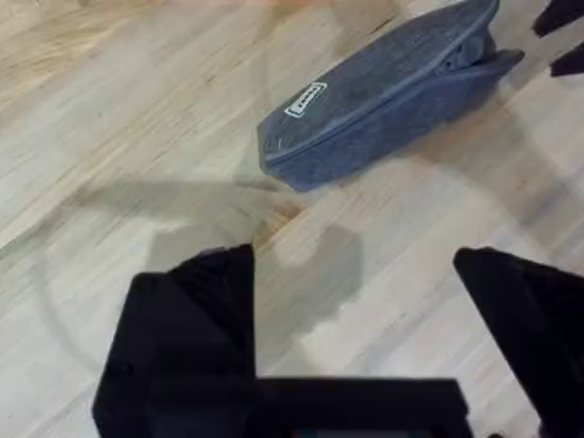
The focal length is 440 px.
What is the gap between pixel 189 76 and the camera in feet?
1.286

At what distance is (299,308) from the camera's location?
0.409 m

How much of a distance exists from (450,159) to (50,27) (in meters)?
0.385

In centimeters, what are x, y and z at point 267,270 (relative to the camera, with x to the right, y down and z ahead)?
(-2.3, 4.7, 40.2)

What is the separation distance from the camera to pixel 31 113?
361 millimetres

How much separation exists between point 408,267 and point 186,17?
0.308 metres

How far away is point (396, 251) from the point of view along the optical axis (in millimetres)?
432

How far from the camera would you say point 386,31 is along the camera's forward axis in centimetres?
43.6

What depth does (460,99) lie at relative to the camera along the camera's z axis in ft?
1.248

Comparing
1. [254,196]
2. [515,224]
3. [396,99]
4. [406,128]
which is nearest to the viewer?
[396,99]

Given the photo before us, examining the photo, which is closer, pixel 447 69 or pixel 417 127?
pixel 447 69

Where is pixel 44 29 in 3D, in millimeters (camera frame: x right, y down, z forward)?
(-212, -162, 365)

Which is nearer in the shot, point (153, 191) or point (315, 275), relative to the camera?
point (153, 191)

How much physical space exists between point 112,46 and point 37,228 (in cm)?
17.0

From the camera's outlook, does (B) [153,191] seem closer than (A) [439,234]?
Yes

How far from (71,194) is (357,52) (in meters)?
0.275

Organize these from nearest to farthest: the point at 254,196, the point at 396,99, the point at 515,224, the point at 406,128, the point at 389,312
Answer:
1. the point at 396,99
2. the point at 406,128
3. the point at 254,196
4. the point at 389,312
5. the point at 515,224

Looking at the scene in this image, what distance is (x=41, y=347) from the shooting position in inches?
14.07

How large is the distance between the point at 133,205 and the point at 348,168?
18.8 centimetres

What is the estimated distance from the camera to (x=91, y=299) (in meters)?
0.368

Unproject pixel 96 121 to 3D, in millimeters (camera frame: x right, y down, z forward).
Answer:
(-169, -85, 373)

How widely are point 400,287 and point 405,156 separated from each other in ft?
0.413

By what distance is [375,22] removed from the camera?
0.433 metres
